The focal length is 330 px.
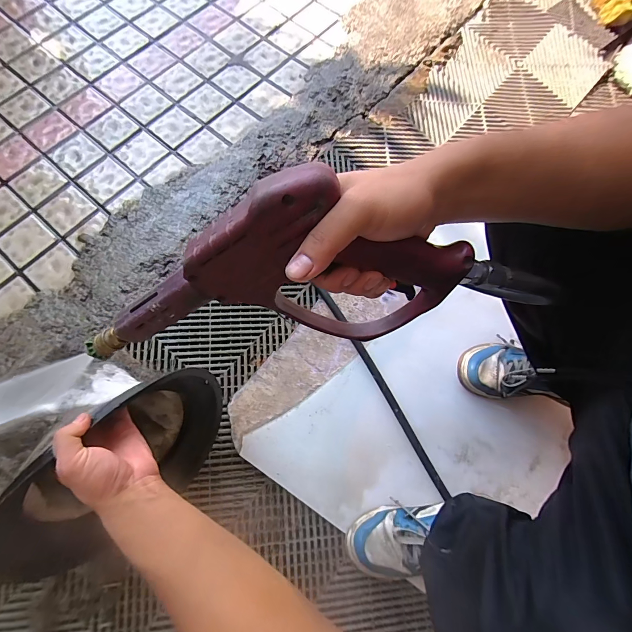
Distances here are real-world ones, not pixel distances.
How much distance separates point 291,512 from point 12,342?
64.3cm

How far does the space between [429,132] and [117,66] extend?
0.890 m

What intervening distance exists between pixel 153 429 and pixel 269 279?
1.530ft

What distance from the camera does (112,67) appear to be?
3.038 ft

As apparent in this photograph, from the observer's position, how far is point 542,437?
689mm

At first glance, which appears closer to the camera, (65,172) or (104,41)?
(65,172)

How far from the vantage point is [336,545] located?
613 mm

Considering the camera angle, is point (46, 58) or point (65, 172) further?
point (46, 58)

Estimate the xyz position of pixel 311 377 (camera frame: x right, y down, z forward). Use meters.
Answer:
(-0.010, 0.124, 0.660)

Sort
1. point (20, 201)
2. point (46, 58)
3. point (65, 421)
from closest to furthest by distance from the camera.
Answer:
point (65, 421) → point (20, 201) → point (46, 58)

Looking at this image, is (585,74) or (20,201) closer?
(20,201)

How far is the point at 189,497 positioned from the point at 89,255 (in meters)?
0.553

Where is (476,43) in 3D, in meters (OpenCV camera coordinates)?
(0.470, -0.797, 0.961)

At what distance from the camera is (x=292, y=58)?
0.926 m

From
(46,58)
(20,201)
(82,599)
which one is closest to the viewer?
(82,599)

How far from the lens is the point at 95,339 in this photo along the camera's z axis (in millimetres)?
317

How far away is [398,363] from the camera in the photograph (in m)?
0.702

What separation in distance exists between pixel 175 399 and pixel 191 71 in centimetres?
90.9

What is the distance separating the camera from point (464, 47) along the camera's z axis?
952 millimetres

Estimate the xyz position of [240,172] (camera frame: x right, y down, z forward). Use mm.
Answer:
(-183, -345, 790)

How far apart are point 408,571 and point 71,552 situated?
520 millimetres

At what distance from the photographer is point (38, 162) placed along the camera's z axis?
0.813 m

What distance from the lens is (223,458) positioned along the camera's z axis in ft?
2.021
